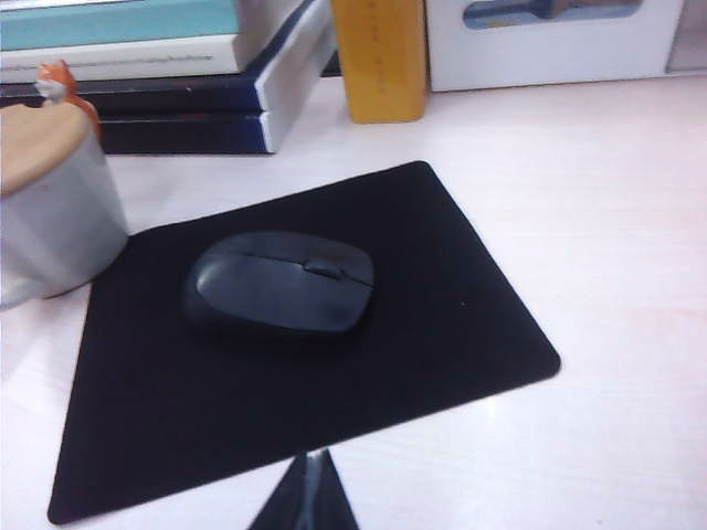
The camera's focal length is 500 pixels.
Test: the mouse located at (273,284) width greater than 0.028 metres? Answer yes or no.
yes
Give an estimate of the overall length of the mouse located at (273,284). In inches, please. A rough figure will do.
4 inches
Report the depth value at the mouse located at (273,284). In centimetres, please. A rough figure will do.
24 centimetres
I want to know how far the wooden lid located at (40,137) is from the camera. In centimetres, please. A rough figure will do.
27 centimetres
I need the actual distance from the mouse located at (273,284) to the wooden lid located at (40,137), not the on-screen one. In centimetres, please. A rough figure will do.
15 centimetres
